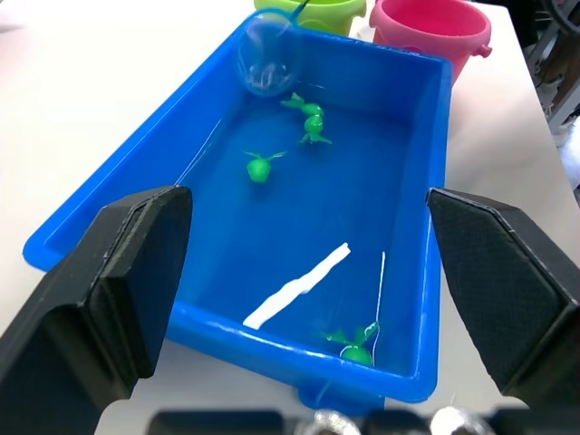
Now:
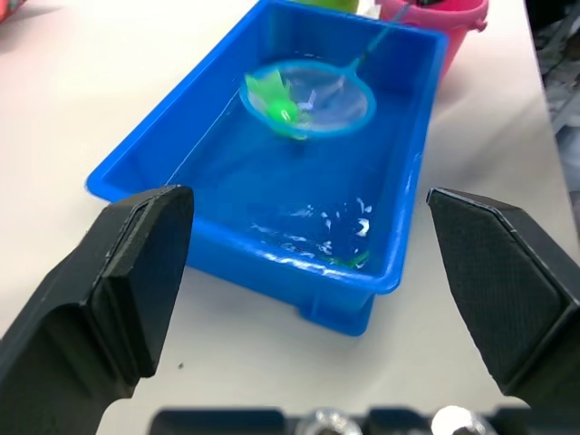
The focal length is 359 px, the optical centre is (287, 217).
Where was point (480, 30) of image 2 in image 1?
[484, 56]
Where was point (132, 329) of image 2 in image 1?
on the gripper
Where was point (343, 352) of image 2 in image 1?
out of view
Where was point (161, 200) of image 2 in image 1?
on the gripper
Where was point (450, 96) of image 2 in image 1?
[451, 125]
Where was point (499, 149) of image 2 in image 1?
[508, 184]
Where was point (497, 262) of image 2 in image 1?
on the gripper
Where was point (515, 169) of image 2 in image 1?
[526, 205]
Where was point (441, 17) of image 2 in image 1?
[445, 42]
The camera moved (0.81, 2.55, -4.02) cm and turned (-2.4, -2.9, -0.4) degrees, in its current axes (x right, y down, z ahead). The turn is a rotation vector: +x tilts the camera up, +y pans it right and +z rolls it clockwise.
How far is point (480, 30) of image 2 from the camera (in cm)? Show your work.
Same point in image 1: (484, 56)
Lens distortion: small
Corrected for the turn = (484, 56) rotated by (2.4, 2.9, 0.4) degrees = (514, 34)
Shift in x = 514 - 480 = 34 px
Pixels from centre = 514 - 287 = 227 px
Depth = (focal length * move right - pixels from centre * move ahead) / shift = (359 * 0.81 - 227 * (-4.02)) / 34 = (290.79 - (-912.54)) / 34 = 1203.33 / 34 = 35.4 cm
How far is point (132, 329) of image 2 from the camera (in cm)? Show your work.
Same point in image 1: it moves with the camera, so can't triangulate
Depth ~ 6.3 cm
